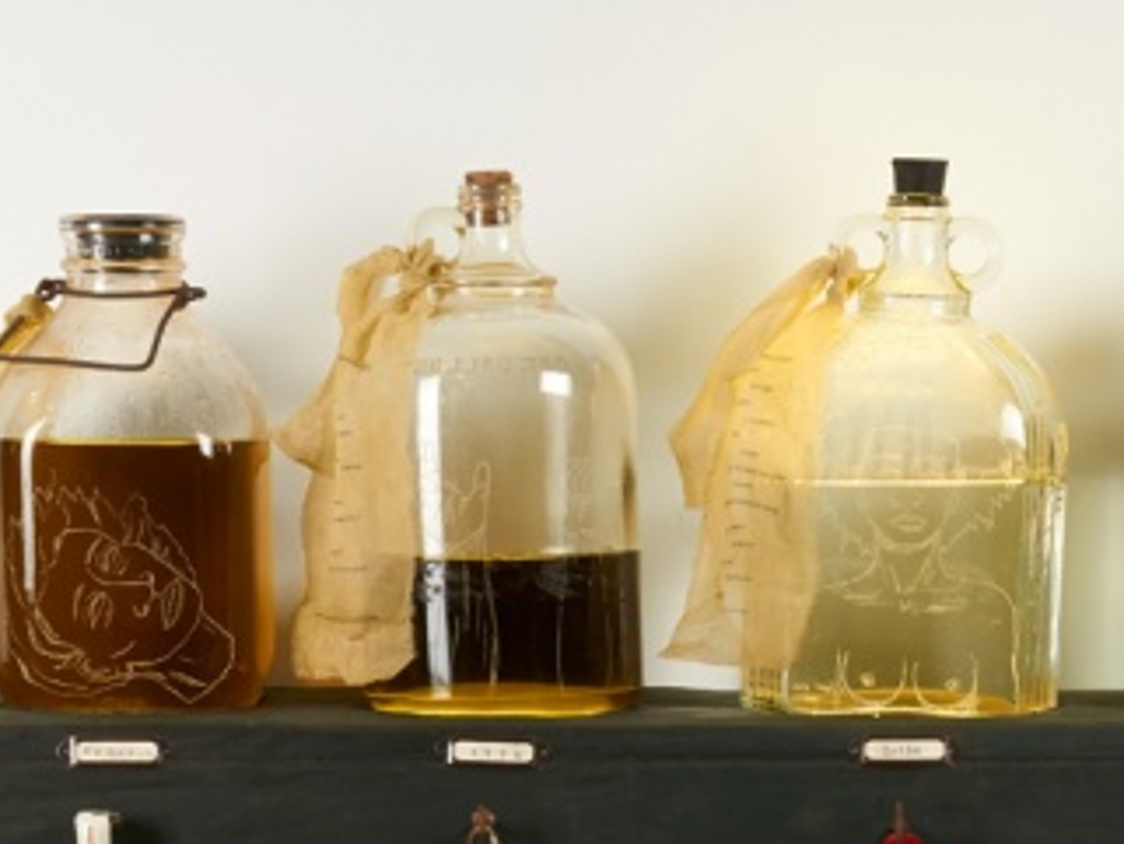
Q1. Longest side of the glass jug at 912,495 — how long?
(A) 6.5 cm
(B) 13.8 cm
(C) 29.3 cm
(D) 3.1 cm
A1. C

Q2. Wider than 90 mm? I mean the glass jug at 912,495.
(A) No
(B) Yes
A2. B

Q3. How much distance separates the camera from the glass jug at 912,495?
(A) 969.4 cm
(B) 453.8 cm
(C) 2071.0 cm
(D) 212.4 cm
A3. D

